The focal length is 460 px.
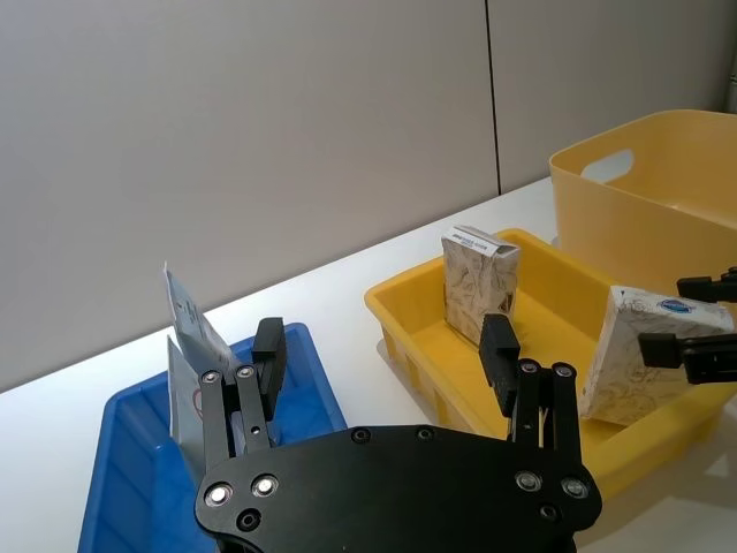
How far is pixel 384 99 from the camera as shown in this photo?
548 mm

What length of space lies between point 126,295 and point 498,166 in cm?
53.5

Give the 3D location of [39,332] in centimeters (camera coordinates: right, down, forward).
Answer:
(-35.8, 6.0, 49.0)

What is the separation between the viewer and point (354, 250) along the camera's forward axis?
25.10 inches

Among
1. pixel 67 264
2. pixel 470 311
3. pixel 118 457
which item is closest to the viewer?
pixel 118 457

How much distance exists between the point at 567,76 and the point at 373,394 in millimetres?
543

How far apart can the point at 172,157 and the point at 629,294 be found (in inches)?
17.07

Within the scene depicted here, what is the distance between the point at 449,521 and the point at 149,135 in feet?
1.526

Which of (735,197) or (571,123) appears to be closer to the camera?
(735,197)

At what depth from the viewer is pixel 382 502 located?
0.105m

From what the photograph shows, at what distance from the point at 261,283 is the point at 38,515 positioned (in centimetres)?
31.9

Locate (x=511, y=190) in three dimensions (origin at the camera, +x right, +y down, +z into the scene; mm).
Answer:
(230, -138, 722)

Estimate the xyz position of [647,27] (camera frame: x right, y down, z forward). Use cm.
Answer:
(41.3, -36.9, 66.1)

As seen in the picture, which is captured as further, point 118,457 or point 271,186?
point 271,186

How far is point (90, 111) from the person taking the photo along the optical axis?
1.372 ft

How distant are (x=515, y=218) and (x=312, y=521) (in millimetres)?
616

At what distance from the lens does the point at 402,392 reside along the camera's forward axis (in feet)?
1.358

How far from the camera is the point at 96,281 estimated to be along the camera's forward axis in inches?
19.39

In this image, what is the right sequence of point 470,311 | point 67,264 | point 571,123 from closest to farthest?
point 470,311
point 67,264
point 571,123

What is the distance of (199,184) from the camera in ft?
1.626

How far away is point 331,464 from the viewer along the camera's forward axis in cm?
11.4

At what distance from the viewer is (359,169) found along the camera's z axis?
1.903ft

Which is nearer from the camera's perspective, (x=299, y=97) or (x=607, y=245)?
(x=607, y=245)
